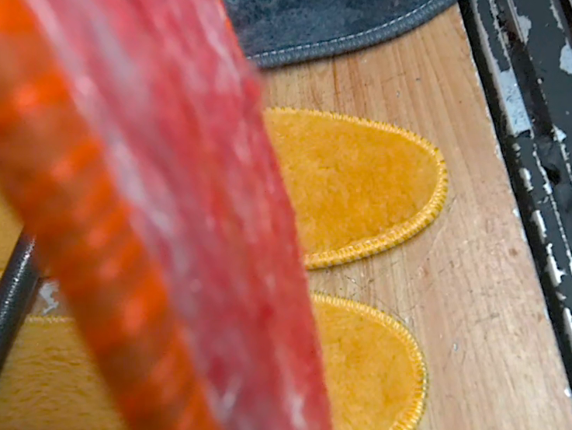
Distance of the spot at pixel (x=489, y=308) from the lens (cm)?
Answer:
About 20.7 centimetres from the camera.
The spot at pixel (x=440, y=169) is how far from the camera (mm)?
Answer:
Around 232 millimetres.
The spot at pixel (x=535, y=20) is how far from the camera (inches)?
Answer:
Estimated at 10.8 inches.
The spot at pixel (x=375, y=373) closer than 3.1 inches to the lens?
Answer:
No.
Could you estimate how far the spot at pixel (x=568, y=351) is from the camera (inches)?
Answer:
It's 7.8 inches away.
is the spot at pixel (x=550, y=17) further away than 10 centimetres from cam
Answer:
Yes.
